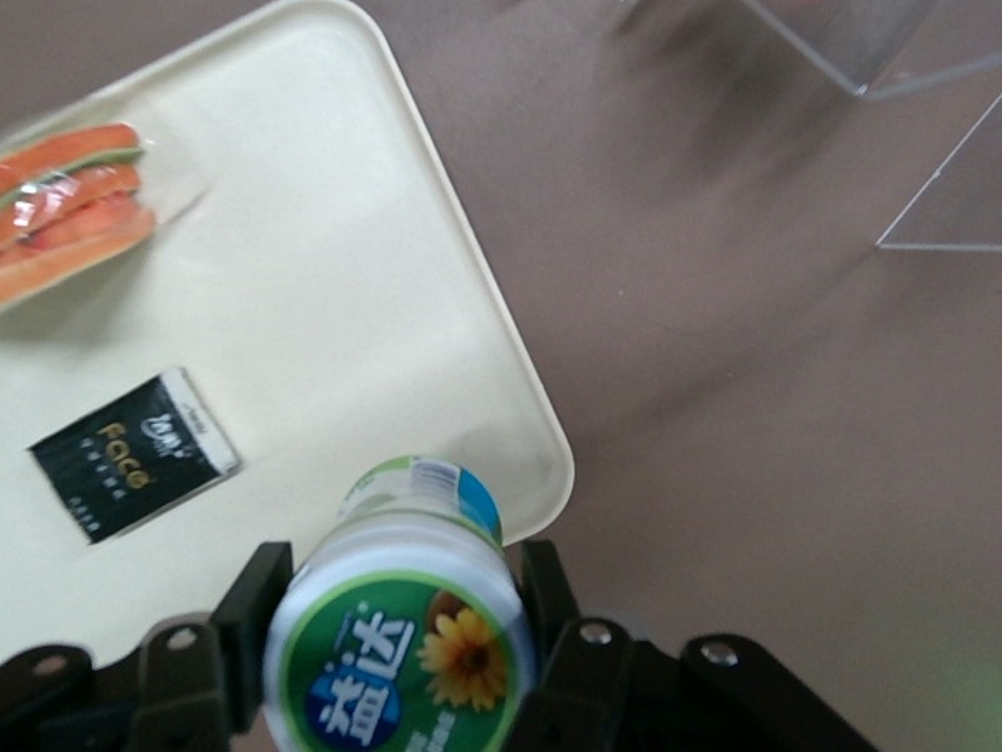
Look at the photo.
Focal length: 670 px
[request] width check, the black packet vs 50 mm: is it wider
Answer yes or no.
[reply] yes
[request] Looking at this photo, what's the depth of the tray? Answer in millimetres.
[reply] The tray lies at roughly 313 mm from the camera.
